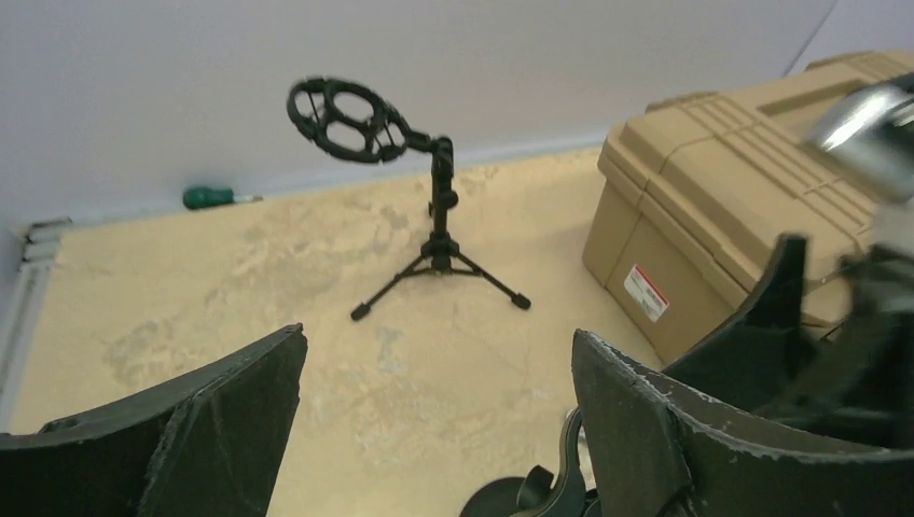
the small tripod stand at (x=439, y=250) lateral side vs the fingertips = left
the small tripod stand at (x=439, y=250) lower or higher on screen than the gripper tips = higher
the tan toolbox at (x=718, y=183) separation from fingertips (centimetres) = 32.3
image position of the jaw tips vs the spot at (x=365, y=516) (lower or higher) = higher
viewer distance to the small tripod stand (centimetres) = 50.4
